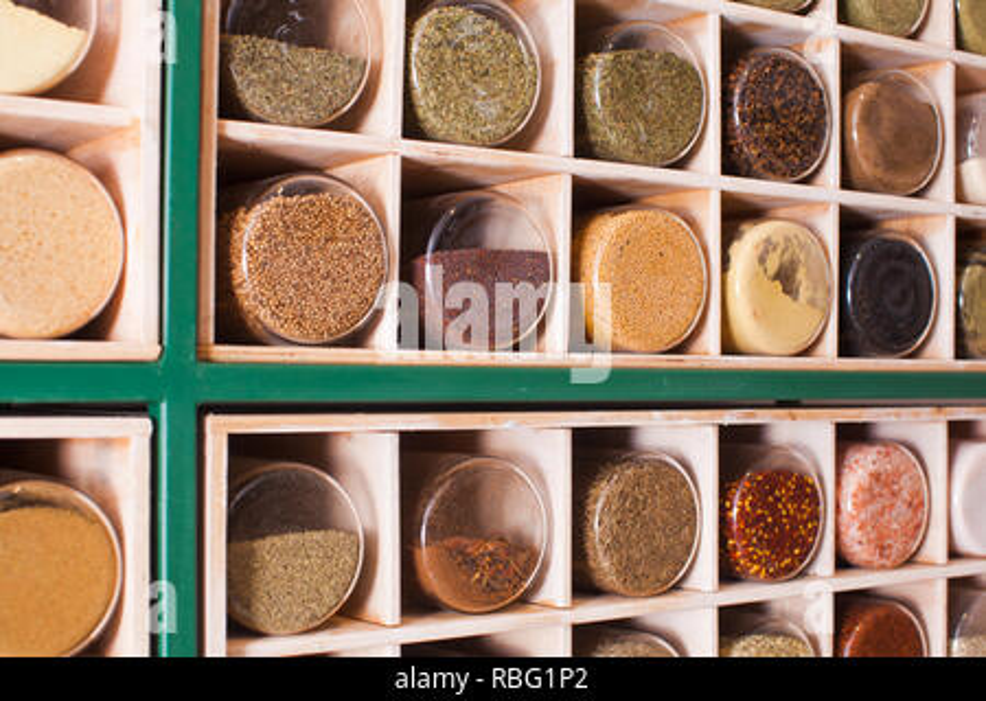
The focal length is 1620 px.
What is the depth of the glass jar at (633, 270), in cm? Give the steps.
Edges: (639, 205), (639, 353)
Actual span ≈ 6.7 cm
Span in the image = 353 − 205 = 148 px
Distance from the camera = focal length × actual span / span in the image = 1620 × 6.7 / 148 = 73.3 cm
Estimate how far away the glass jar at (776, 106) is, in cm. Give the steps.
Edges: (776, 47), (776, 180)
Actual span ≈ 6.4 cm
Span in the image = 180 − 47 = 133 px
Distance from the camera = focal length × actual span / span in the image = 1620 × 6.4 / 133 = 78.0 cm
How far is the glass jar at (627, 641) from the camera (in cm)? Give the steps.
Edges: (575, 648), (679, 650)
Actual span ≈ 4.8 cm
Span in the image = √((679 − 575)² + (650 − 648)²) = 104 px
Distance from the camera = focal length × actual span / span in the image = 1620 × 4.8 / 104 = 74.8 cm
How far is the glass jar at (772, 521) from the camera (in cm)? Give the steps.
Edges: (772, 444), (772, 582)
Actual span ≈ 6.6 cm
Span in the image = 582 − 444 = 138 px
Distance from the camera = focal length × actual span / span in the image = 1620 × 6.6 / 138 = 77.5 cm
